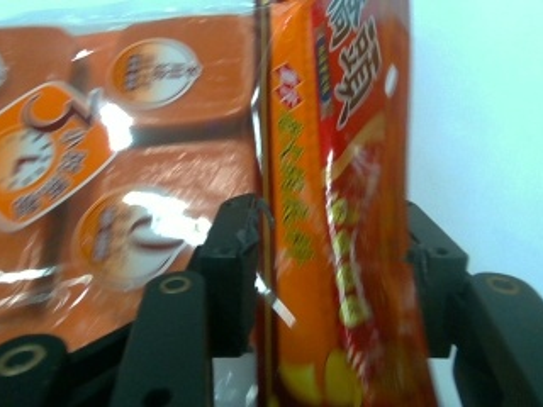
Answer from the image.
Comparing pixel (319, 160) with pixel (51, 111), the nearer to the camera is pixel (319, 160).
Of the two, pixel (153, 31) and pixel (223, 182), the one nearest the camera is pixel (223, 182).
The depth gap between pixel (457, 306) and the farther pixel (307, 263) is twenty-nine millimetres.
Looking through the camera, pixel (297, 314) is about ninety-five millimetres away.
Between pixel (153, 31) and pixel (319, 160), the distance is one hundred four millimetres.
